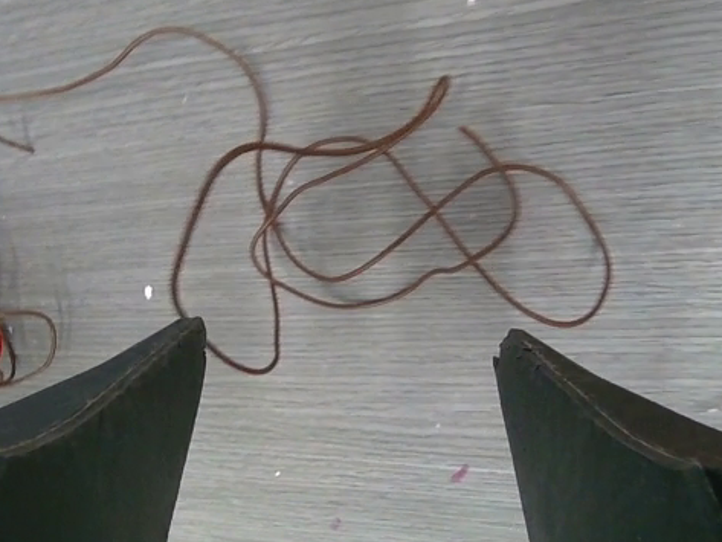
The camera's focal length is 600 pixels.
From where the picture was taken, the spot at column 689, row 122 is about 0.190 metres away.
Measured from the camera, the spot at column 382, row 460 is 0.246 metres away.
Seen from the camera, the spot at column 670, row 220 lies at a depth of 0.198 metres.
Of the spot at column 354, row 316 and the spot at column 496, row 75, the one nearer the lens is the spot at column 496, row 75.
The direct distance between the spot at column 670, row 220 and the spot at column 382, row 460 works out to 0.142 metres.
